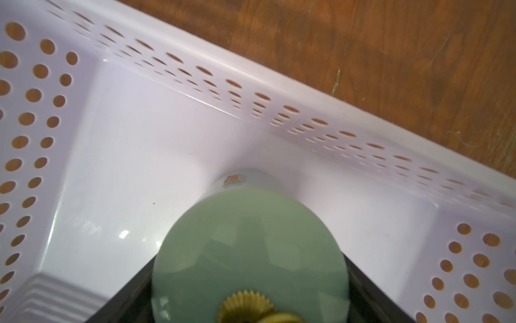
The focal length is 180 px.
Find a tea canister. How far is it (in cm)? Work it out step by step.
Pixel: (248, 251)
Edges: (161, 246), (338, 246)
Span in the image = 338 − 161 = 177 px
True span ≈ 6.7 cm
Distance from the camera = focal length × true span ÷ span in the image = 180 × 6.7 ÷ 177 = 6.8 cm
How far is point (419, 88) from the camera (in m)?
0.150
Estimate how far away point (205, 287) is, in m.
0.063
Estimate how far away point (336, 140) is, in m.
0.104
